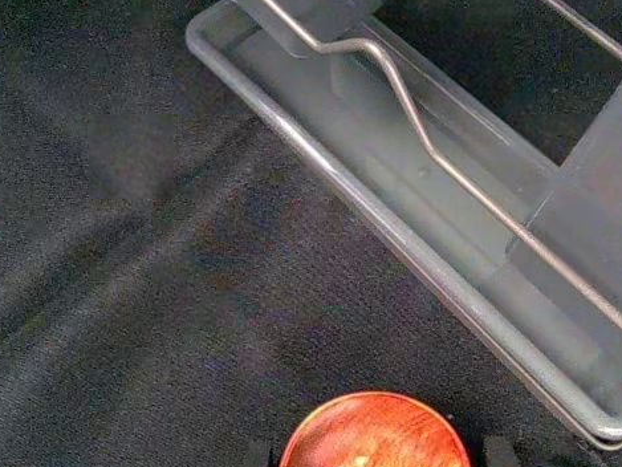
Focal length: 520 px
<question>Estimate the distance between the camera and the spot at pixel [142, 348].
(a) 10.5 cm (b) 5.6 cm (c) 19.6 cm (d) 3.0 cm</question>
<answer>c</answer>
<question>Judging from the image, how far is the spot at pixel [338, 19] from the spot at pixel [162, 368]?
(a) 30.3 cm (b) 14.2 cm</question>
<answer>b</answer>
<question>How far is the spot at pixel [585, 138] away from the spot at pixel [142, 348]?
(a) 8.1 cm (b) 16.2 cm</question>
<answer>b</answer>
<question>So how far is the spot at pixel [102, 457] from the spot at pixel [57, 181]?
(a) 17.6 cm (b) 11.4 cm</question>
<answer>b</answer>
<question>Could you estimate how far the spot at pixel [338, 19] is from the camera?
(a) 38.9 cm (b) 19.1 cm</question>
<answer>b</answer>
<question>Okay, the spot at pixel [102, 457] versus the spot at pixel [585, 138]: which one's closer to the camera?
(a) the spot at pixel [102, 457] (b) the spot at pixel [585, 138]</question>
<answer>b</answer>
